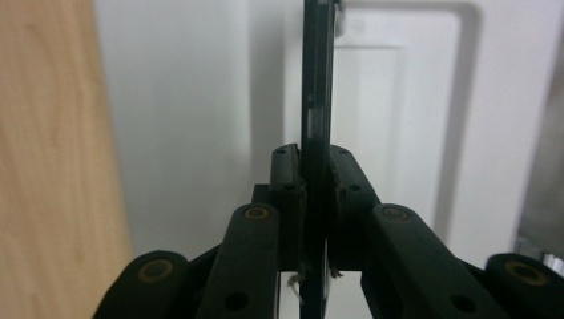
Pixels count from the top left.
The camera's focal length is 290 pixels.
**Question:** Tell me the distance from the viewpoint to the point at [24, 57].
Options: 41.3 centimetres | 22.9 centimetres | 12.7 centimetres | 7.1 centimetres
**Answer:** 22.9 centimetres

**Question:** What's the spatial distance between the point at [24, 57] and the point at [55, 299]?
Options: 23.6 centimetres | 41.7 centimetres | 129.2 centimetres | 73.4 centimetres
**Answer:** 23.6 centimetres

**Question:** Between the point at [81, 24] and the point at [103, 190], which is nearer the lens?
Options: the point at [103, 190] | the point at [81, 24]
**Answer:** the point at [81, 24]

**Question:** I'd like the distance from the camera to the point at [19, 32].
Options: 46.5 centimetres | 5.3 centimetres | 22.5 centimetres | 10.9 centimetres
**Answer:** 22.5 centimetres

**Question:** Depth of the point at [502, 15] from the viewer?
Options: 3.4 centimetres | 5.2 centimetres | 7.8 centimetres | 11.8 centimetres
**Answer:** 11.8 centimetres

